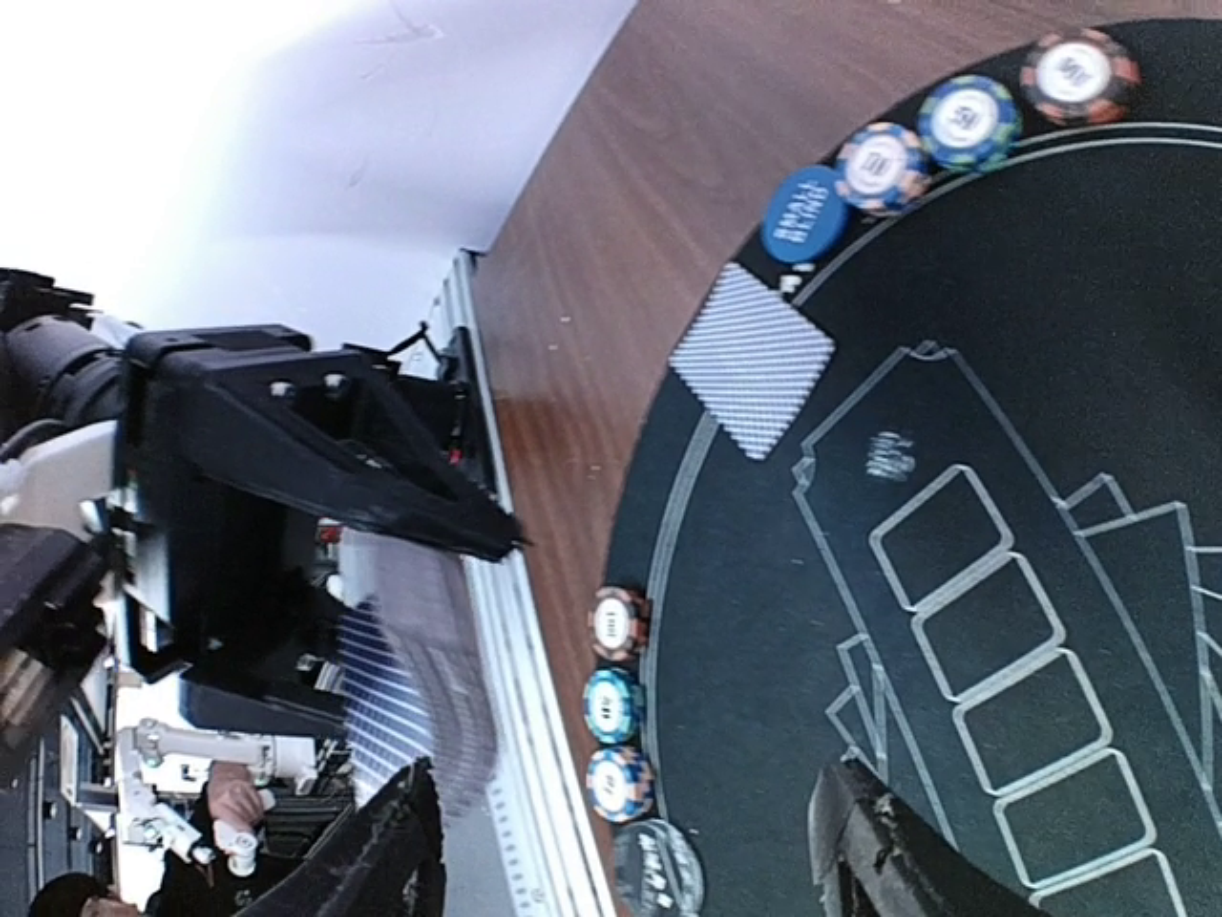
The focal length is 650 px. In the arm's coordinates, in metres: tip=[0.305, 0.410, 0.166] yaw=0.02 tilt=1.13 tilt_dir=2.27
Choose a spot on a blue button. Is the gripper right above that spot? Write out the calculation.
Blue button: at (808, 214)
Going straight down, the gripper lands at: (994, 714)
Gap right in the picture ≈ -0.036 m
Gap up in the picture ≈ 0.210 m
Picture right, in the arm's axes = (cos(yaw), sin(yaw)) = (cos(0.02), sin(0.02)) = (1.000, 0.020)
Picture up, in the arm's axes = (-sin(yaw), cos(yaw)) = (-0.020, 1.000)
Move = gap right * picture right + gap up * picture up = -0.036 * (1.000, 0.020) + 0.210 * (-0.020, 1.000) = (-0.040, 0.209) m
New position = tip + move = (0.305, 0.410) + (-0.040, 0.209) = (0.265, 0.619) m
Distance to move = sqrt((-0.040)^2 + 0.209^2) = 0.213 m
Lined up (within 0.02 m)? 0.213 >= 0.02, so no
